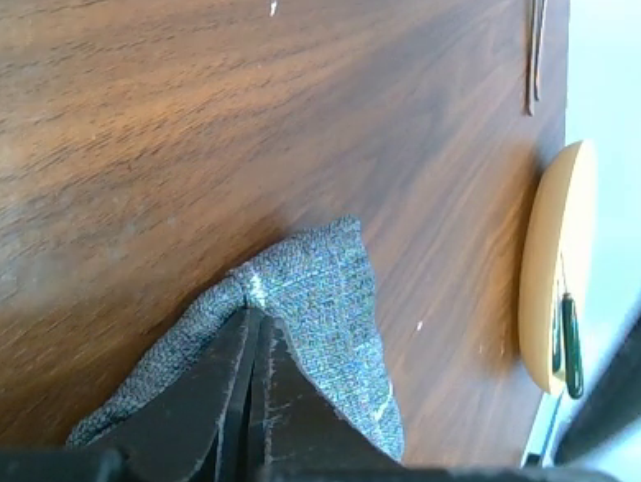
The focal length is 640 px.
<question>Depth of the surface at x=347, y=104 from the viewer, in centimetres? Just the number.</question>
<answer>19.6</answer>
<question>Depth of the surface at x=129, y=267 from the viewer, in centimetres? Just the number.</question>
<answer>12.4</answer>
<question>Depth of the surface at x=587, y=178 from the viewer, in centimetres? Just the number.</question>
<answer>54.8</answer>
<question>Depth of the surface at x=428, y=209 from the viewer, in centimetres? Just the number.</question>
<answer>27.4</answer>
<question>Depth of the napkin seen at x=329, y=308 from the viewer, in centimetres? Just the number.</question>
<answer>16.9</answer>
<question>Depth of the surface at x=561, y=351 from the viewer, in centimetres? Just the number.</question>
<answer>51.3</answer>
